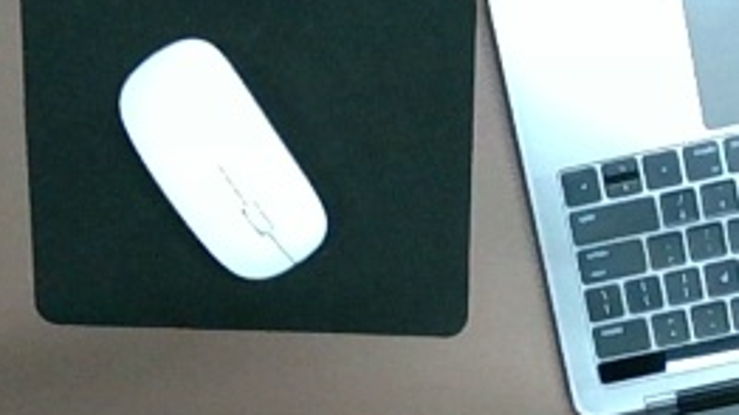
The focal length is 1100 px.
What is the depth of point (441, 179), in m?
0.504
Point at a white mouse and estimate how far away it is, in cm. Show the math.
Location: (207, 142)
Edge pixels: (149, 56), (290, 268)
Span in pixels = sqrt((290 - 149)**2 + (268 - 56)**2) = 255 px
Real span ~ 11.2 cm
Depth = focal length * real span / span in pixels = 1100 * 11.2 / 255 = 48.3 cm
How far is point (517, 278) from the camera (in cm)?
51.4
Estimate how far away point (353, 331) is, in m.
0.520
